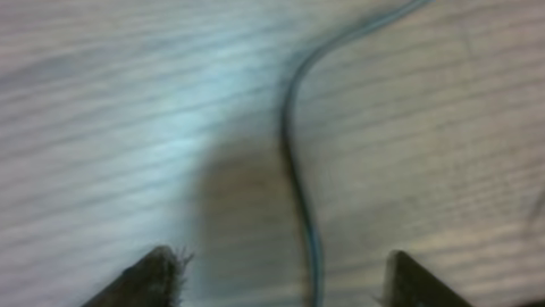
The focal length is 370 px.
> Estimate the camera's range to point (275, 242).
about 17.4 centimeters
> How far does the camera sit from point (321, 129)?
about 17.4 centimeters
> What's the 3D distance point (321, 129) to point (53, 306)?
about 14.2 centimeters
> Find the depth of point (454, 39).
about 17.7 centimeters
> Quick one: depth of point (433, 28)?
about 17.6 centimeters
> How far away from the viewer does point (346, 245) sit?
about 17.7 centimeters
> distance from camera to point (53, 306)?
about 16.7 centimeters
